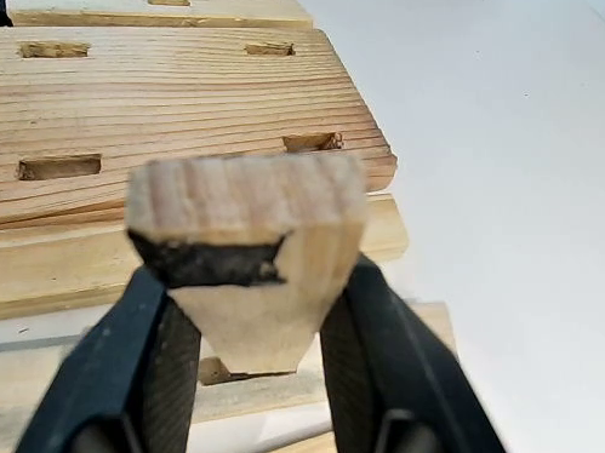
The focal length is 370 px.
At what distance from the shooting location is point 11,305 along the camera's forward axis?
0.13 m

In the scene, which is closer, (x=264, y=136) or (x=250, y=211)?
(x=250, y=211)

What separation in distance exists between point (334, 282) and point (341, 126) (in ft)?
0.48

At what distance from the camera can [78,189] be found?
14.1cm

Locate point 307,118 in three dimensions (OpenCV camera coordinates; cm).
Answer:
(0.2, -5.7, 19.3)

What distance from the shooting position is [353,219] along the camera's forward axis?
0.06 meters

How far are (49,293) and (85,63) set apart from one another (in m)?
0.12

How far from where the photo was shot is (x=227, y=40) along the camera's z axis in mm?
213

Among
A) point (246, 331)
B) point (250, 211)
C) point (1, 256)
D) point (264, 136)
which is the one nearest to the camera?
point (250, 211)

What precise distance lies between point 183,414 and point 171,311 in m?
0.02

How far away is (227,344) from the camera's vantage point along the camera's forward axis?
0.278ft

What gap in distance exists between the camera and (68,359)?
5.7 centimetres

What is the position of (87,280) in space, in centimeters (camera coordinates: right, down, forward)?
(-8.0, 2.0, 13.2)

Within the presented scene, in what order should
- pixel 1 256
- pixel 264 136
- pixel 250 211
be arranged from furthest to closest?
pixel 264 136, pixel 1 256, pixel 250 211

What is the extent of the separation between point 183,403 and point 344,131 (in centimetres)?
15.6

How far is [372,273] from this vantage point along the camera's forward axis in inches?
2.94

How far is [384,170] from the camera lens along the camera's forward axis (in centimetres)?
19.1

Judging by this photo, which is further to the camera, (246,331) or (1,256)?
(1,256)

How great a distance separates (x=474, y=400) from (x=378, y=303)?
0.02m

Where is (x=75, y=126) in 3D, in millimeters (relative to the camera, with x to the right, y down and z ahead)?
(-100, -44, 156)

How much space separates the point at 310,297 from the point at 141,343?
1.18 inches

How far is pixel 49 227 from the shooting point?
138 millimetres
